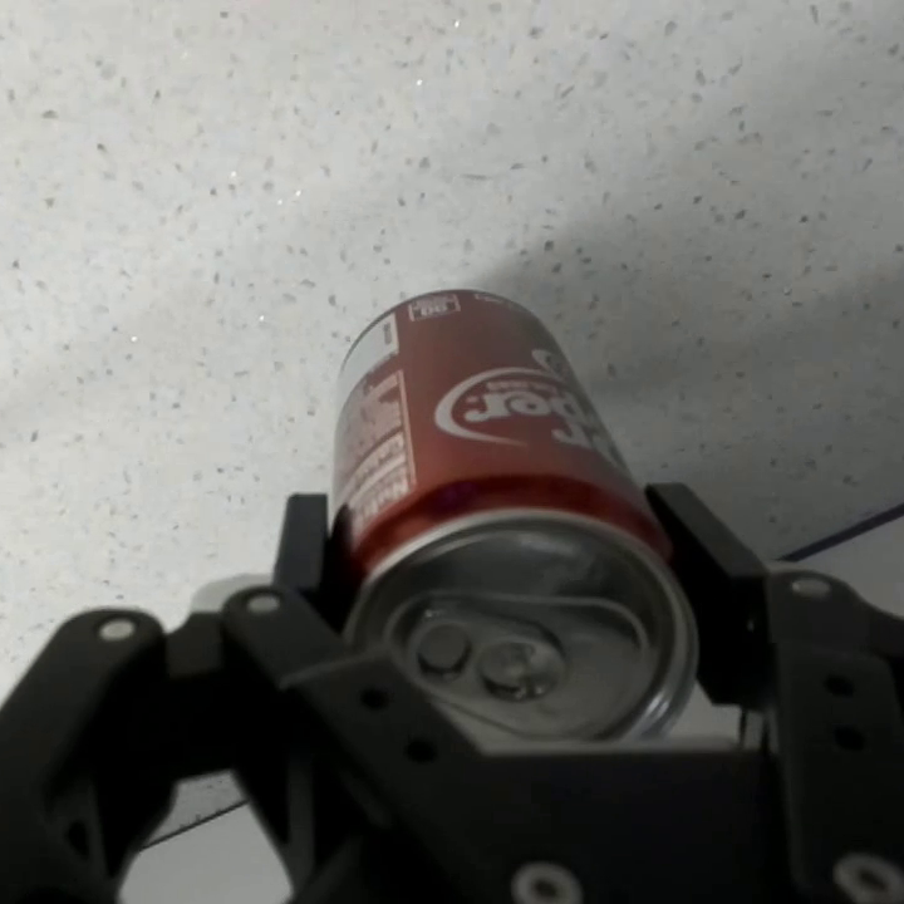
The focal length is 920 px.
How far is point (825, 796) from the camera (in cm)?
7.7
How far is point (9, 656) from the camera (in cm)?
33.5
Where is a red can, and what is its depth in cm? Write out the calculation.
Location: (525, 610)
Opposite edges: (338, 536), (645, 501)
Span in pixels = √((645 - 338)² + (536 - 501)²) = 309 px
Physical span ≈ 4.8 cm
Distance = focal length × physical span / span in pixels = 920 × 4.8 / 309 = 14.3 cm
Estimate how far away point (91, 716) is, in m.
0.10
